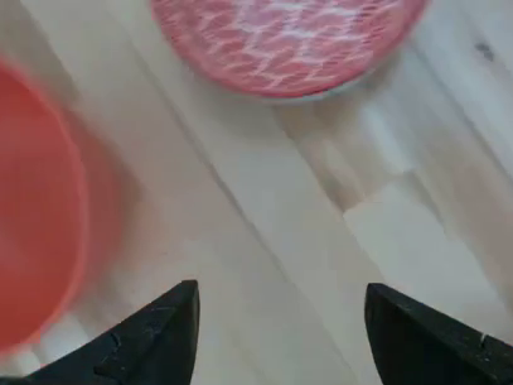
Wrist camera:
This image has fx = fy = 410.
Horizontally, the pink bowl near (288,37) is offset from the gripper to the right.
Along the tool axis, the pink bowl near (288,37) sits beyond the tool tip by 0.143 meters.
